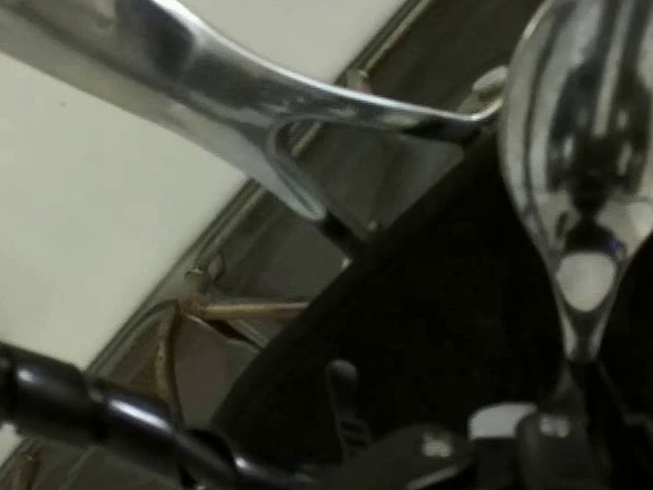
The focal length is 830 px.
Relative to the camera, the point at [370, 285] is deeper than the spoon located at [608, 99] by 6.4 centimetres.
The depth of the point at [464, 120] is 19.1 centimetres.
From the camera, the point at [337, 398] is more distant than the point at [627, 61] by 7.6 centimetres.
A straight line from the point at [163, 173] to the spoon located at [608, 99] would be 21.9 centimetres long.
